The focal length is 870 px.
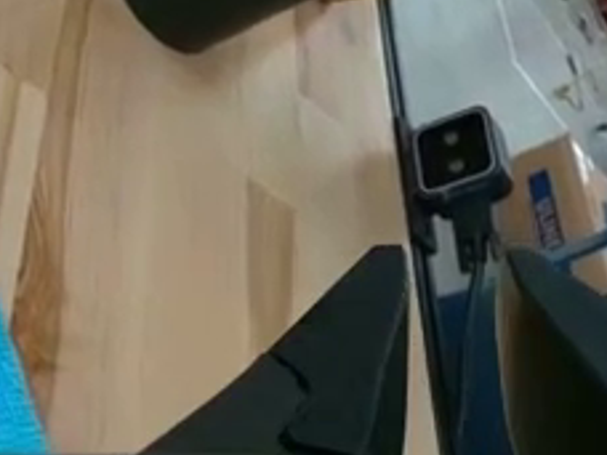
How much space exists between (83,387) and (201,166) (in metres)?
0.106

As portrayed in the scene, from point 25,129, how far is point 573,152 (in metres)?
3.265

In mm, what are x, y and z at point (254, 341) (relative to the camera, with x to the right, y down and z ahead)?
(-17, 40, 314)

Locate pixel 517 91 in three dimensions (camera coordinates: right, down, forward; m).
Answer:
(1.041, -0.659, 4.072)

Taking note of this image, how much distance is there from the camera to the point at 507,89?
389.7 cm

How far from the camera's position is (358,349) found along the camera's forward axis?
0.253ft

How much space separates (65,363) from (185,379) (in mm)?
46

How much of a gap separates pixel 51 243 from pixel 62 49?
0.070 meters

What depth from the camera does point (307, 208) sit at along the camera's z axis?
1.244ft

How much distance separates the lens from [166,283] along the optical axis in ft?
0.942

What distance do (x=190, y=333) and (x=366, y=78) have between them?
0.804 ft

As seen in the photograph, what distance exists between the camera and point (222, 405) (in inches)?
2.71

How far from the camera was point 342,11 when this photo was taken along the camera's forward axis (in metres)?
0.492

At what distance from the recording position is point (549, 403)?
0.272ft

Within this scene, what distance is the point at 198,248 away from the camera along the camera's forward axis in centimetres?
30.6

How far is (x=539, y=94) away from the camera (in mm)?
4363

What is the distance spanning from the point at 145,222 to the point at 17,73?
0.201ft

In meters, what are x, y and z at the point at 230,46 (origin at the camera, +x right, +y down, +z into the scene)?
(-0.031, -0.079, 0.372)
